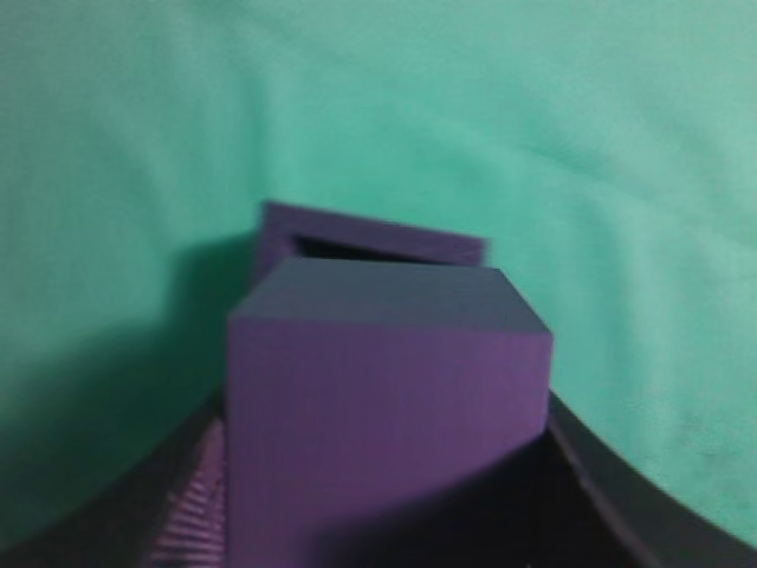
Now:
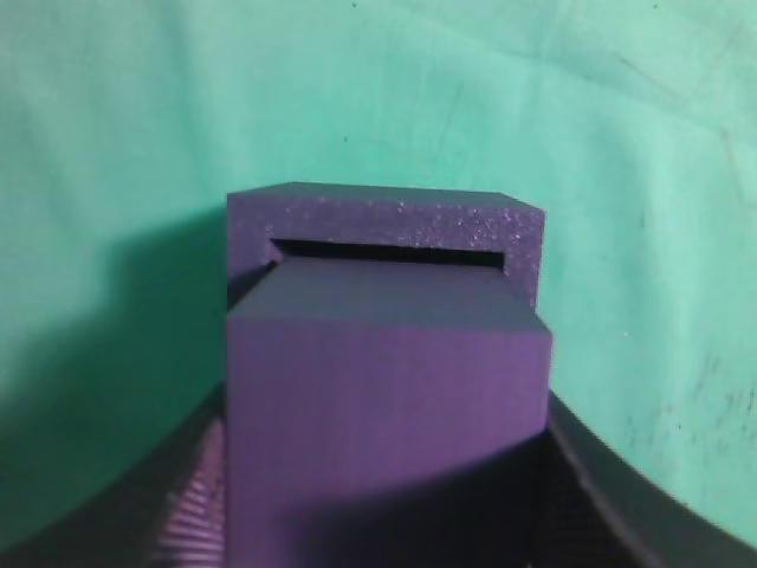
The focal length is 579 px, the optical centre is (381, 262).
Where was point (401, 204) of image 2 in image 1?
[397, 242]
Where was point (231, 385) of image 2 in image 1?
on the gripper
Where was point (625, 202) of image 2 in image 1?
[607, 271]
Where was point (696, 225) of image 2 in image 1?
[669, 294]
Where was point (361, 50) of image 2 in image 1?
[393, 138]
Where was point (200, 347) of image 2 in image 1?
hidden
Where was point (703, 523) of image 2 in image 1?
on the gripper
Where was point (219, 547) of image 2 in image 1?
on the gripper
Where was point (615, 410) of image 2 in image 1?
hidden
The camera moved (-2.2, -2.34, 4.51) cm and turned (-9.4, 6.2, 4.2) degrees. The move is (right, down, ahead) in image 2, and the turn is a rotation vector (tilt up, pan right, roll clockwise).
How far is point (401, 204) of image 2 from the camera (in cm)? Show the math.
Same point in image 1: (397, 242)
Lens distortion: small
Corrected for the turn = (397, 242) rotated by (9.4, -6.2, -4.2) degrees = (329, 146)
Parallax in x = 329 - 401 = -72 px
Pixels from centre = 329 - 381 = -52 px
Depth = (focal length · move right - pixels from centre · move ahead) / parallax = (579 · (-2.2) - (-52) · 4.51) / (-72) = (-1273.8 - (-234.52)) / (-72) = -1039.28 / (-72) = 14.4 cm
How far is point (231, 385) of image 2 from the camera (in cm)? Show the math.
Same point in image 1: it moves with the camera, so can't triangulate
Estimated depth ≈ 9.6 cm
